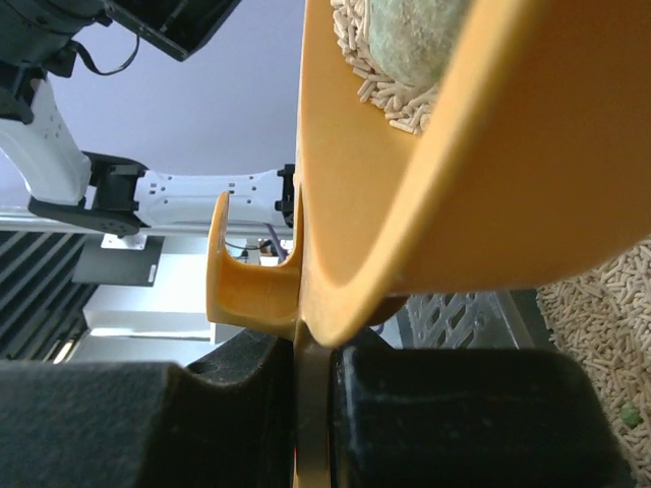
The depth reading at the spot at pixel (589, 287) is 15.3 centimeters.
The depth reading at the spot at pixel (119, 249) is 109.7 centimeters.
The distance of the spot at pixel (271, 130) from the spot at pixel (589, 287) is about 72.9 centimeters.
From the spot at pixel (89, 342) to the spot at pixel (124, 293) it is 47.6 centimeters.
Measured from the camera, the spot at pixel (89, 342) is 330.7 centimeters away.
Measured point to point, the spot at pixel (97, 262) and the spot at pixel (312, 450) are 116.9 centimeters apart.
